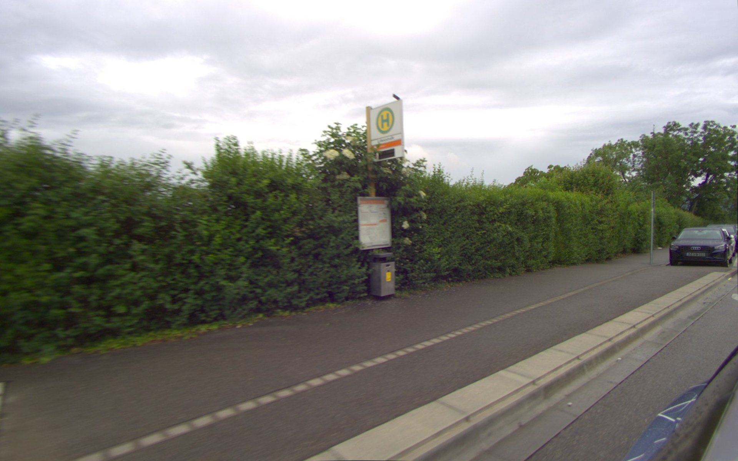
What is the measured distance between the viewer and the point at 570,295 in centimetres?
739

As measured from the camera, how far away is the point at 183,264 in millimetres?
4784

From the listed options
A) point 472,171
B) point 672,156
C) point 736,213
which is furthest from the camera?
point 736,213

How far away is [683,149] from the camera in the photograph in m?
47.4

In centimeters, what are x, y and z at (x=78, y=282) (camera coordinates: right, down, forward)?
(-309, 59, 413)

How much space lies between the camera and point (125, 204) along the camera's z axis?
13.9 feet

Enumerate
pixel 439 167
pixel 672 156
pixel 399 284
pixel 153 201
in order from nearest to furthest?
1. pixel 153 201
2. pixel 399 284
3. pixel 439 167
4. pixel 672 156

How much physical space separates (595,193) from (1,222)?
16.5m

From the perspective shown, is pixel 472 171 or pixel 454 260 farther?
pixel 472 171

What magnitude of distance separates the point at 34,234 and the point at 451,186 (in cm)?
676

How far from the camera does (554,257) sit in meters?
11.9

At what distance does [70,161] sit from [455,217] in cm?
648

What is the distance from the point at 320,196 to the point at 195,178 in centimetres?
190

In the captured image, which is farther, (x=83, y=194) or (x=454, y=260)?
(x=454, y=260)

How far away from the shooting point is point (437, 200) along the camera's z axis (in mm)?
7754

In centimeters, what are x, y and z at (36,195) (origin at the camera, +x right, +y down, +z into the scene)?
(-312, -28, 364)

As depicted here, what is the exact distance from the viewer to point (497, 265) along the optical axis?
31.9ft

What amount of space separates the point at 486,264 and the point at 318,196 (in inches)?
204

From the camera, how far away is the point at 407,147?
6460 mm

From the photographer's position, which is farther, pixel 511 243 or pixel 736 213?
pixel 736 213

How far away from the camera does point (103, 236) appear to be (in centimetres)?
455

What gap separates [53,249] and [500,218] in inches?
343

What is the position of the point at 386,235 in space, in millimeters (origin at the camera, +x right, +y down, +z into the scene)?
(421, 165, 7052)
